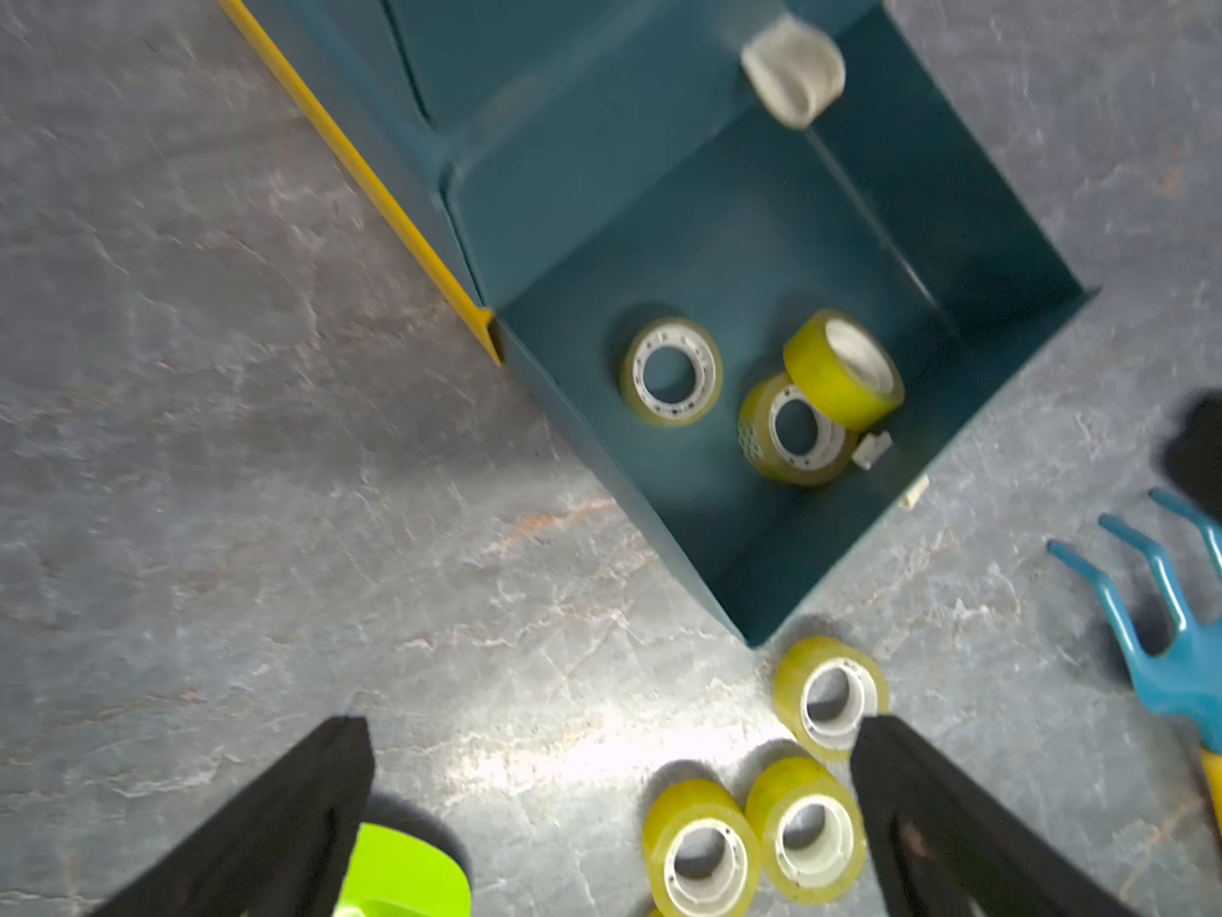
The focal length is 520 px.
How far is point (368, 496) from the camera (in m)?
0.219
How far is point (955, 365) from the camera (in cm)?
22.7
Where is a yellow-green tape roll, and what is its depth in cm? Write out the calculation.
Position in the image: (817, 657)
Opposite edges: (793, 734), (862, 653)
Apparent span = √((862 − 793)² + (734 − 653)²) = 106 px
Real span ≈ 4.4 cm
Depth = focal length × real span / apparent span = 520 × 4.4 / 106 = 21.6 cm
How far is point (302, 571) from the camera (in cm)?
21.5
